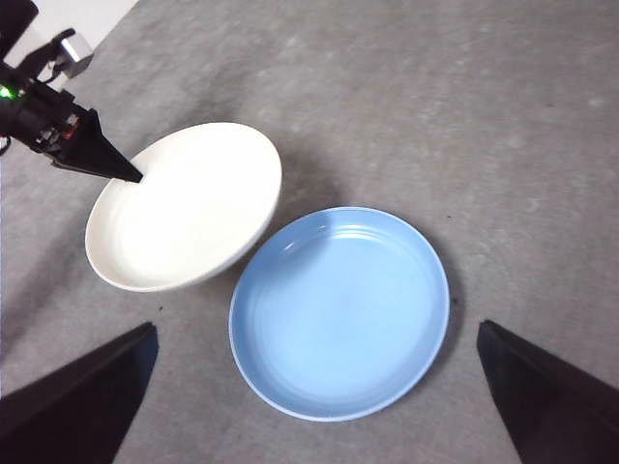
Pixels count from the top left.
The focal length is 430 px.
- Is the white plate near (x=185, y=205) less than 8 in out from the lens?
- no
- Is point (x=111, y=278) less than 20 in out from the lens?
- yes
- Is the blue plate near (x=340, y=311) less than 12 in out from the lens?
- no
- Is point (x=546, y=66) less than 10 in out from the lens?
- no
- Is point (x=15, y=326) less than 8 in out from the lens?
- no
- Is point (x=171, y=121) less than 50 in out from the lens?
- yes
